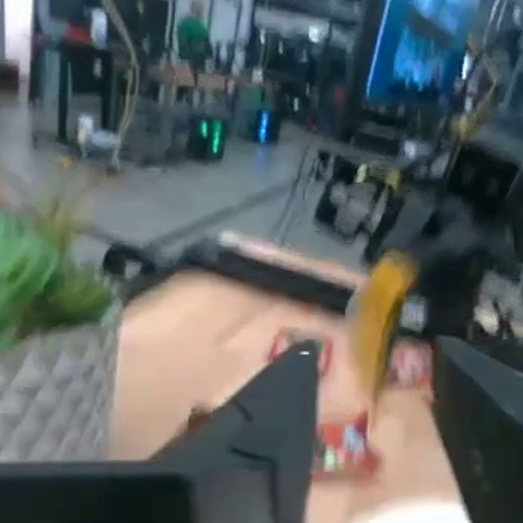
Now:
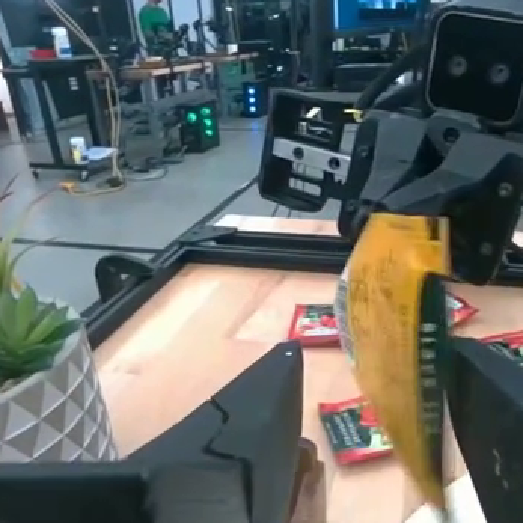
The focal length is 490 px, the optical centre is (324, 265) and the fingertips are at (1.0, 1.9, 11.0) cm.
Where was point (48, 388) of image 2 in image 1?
[92, 342]
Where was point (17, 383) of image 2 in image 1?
[69, 330]
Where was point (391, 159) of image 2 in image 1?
[408, 222]
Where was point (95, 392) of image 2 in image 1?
[116, 356]
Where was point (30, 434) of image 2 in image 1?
[69, 375]
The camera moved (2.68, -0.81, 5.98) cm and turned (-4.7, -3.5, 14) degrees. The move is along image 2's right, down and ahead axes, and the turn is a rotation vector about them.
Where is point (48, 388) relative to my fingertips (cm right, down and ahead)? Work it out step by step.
In image 1: (92, 342)
Lens distortion: small
Corrected for the turn = (92, 342) rotated by (4.7, 3.5, -14) degrees = (150, 348)
Disparity in x = 150 − 48 = 102 px
Pixels from centre = 150 − 324 = -174 px
Depth = (focal length × move right − pixels from centre × move ahead) / disparity = (490 × 2.68 − (-174) × 5.98) / 102 = (1313.2 − (-1040.52)) / 102 = 2353.72 / 102 = 23.1 cm
Right of the camera = (x − centre x) × depth / focal length = (48 − 324) × 23.1 / 490 = -13.0 cm
Down from the camera = (y − centre y) × depth / focal length = (388 − 265) × 23.1 / 490 = 5.8 cm
Offset = (right, down, depth) − fingertips = (-13.0, 5.8, 23.1) − (1.0, 1.9, 11.0) = (-14.0, 3.9, 12.1) cm
Would the fingertips close on that exact spot? no
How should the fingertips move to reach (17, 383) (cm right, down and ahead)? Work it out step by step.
In image 1: (69, 330)
Lens distortion: small
Corrected for the turn = (69, 330) rotated by (4.7, 3.5, -14) degrees = (126, 342)
Disparity in x = 126 − 17 = 109 px
Pixels from centre = 126 − 324 = -198 px
Depth = (focal length × move right − pixels from centre × move ahead) / disparity = (490 × 2.68 − (-198) × 5.98) / 109 = (1313.2 − (-1184.04)) / 109 = 2497.24 / 109 = 22.9 cm
Right of the camera ≈ -14.6 cm
Down from the camera ≈ 5.6 cm
Offset = (right, down, depth) − fingertips = (-14.6, 5.6, 22.9) − (1.0, 1.9, 11.0) = (-15.6, 3.7, 11.9) cm
Would the fingertips close on that exact spot? no
